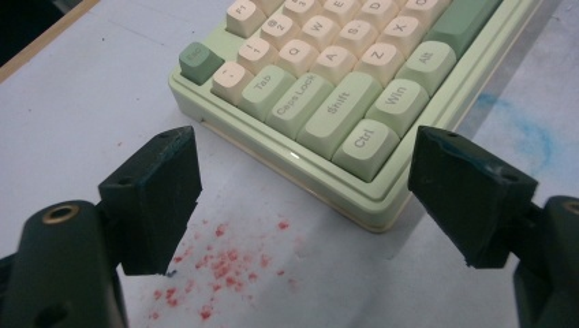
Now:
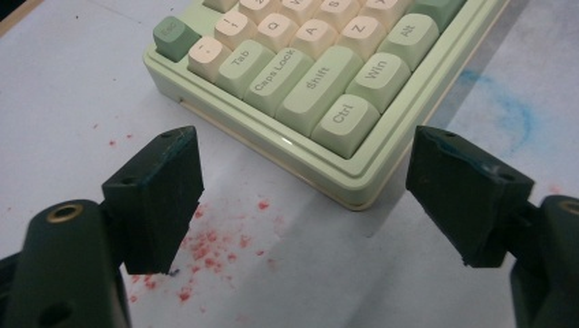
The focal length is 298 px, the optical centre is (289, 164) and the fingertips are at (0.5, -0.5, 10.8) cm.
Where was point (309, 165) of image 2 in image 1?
[330, 187]
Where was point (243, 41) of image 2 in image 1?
[265, 66]
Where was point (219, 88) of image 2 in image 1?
[241, 110]
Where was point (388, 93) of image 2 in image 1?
[408, 118]
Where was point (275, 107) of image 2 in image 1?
[296, 130]
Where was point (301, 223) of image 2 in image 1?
[321, 244]
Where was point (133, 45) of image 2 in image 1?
[156, 67]
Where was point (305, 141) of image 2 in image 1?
[325, 163]
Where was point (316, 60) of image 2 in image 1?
[336, 86]
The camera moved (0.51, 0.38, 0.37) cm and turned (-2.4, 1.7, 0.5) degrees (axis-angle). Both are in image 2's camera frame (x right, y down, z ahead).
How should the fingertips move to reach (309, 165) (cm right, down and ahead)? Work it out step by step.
Same point in image 1: (330, 187)
Lens distortion: small
Corrected for the turn = (330, 187) rotated by (2.4, -1.7, -0.5) degrees = (321, 174)
Shift in x = 321 - 309 = 12 px
Pixels from centre = 321 - 289 = 32 px
Depth = (focal length * move right - pixels from centre * move ahead) / shift = (298 * 0.51 - 32 * 0.37) / 12 = (151.98 - 11.84) / 12 = 140.14 / 12 = 11.7 cm
Right of the camera = (x - centre x) * depth / focal length = (309 - 289) * 11.7 / 298 = 0.8 cm
Down from the camera = (y - centre y) * depth / focal length = (165 - 164) * 11.7 / 298 = 0.0 cm
From the fingertips = (right, down, depth) - fingertips = (0.8, 0.0, 11.7) - (0.5, -0.5, 10.8) = (0.3, 0.5, 0.9) cm
Would closing now pinch that exact spot? maybe
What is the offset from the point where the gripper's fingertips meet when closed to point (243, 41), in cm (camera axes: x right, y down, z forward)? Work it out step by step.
Same point in image 1: (265, 66)
Lens distortion: small
Corrected for the turn = (265, 66) rotated by (2.4, -1.7, -0.5) degrees = (255, 52)
Shift in x = 255 - 243 = 12 px
Pixels from centre = 255 - 289 = -34 px
Depth = (focal length * move right - pixels from centre * move ahead) / shift = (298 * 0.51 - (-34) * 0.37) / 12 = (151.98 - (-12.58)) / 12 = 164.56 / 12 = 13.7 cm
Right of the camera = (x - centre x) * depth / focal length = (243 - 289) * 13.7 / 298 = -2.1 cm
Down from the camera = (y - centre y) * depth / focal length = (41 - 164) * 13.7 / 298 = -5.7 cm
From the fingertips = (right, down, depth) - fingertips = (-2.1, -5.7, 13.7) - (0.5, -0.5, 10.8) = (-2.6, -5.2, 2.9) cm
Would closing now pinch that exact spot? no
